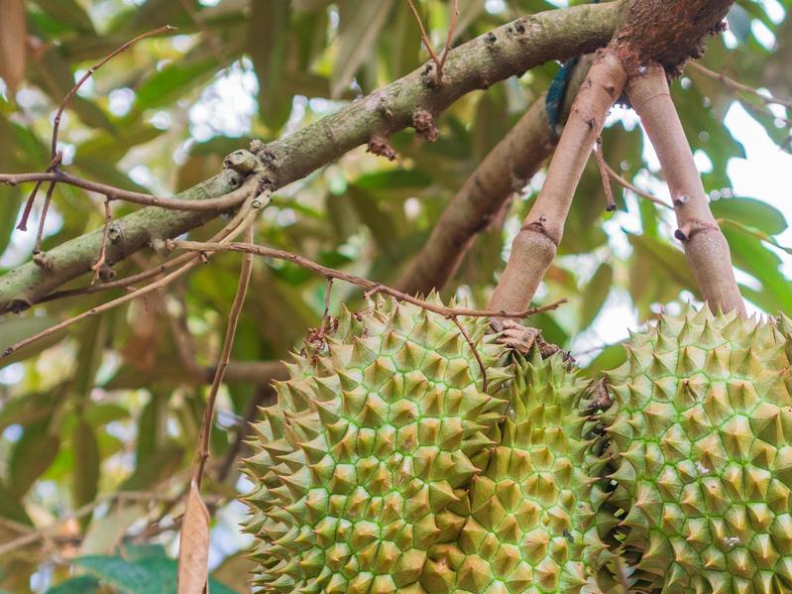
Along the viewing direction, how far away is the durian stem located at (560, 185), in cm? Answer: About 72.7 centimetres.
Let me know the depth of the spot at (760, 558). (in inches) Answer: About 26.4 inches.
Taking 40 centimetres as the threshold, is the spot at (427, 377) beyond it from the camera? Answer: Yep.
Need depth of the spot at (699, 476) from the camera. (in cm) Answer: About 67.5 centimetres.
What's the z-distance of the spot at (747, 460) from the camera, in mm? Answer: About 675 millimetres.
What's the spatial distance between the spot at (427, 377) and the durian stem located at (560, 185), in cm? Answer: About 12.0 centimetres.
